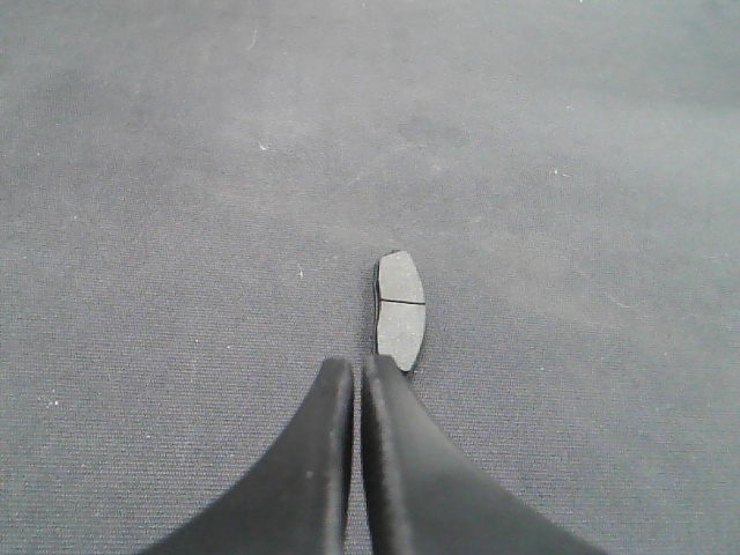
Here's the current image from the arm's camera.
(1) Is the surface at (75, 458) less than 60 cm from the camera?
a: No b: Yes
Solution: b
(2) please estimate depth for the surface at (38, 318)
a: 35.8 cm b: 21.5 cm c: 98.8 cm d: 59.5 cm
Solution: a
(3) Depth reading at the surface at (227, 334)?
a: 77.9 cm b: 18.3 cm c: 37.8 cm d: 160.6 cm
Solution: c
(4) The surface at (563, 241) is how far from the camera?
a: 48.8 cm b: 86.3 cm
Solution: a
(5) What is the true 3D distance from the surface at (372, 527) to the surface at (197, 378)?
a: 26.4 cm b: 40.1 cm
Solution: a
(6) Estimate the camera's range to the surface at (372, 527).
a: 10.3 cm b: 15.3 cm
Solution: a
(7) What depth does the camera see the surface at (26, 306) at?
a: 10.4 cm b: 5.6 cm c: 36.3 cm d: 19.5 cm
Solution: c
